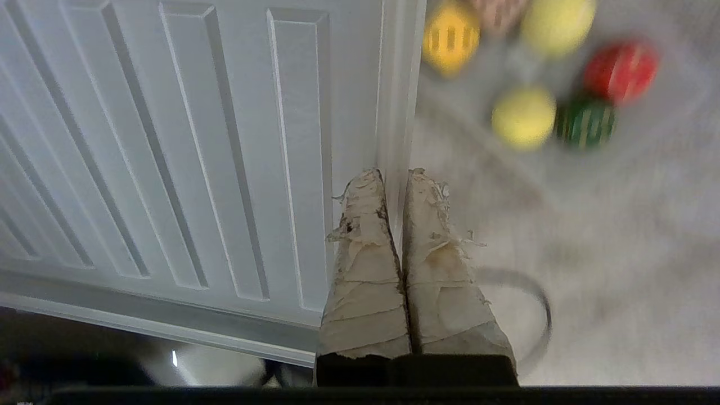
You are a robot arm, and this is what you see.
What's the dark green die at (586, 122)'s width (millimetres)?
57 mm

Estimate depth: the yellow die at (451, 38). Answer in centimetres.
34.2 cm

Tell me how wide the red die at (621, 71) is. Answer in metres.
0.060 m

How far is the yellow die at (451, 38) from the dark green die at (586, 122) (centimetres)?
17.2 cm

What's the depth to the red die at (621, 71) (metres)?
0.355 m

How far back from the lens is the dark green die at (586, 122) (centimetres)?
37.9 cm

